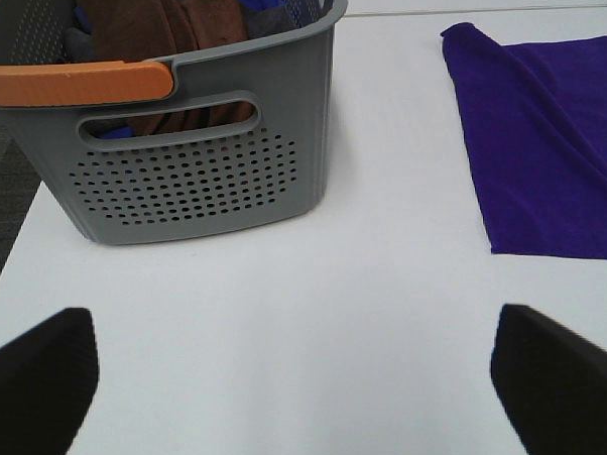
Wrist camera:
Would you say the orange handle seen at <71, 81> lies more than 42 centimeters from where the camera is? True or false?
False.
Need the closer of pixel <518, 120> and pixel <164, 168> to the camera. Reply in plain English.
Between pixel <518, 120> and pixel <164, 168>, the lens is nearest to pixel <164, 168>.
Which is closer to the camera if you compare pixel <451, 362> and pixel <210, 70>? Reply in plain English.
In this photo, of pixel <451, 362> and pixel <210, 70>, the one closer to the camera is pixel <210, 70>.
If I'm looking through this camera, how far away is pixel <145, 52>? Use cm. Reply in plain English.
From where the picture was taken, pixel <145, 52> is about 39.6 centimeters away.
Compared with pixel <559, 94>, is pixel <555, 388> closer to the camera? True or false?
True.
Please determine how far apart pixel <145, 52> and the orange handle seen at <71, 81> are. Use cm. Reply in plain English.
The vector from pixel <145, 52> to the orange handle seen at <71, 81> has a length of 10.8 centimeters.
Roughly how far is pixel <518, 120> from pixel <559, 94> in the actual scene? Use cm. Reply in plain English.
The estimated distance from pixel <559, 94> to pixel <518, 120> is 6.5 centimeters.
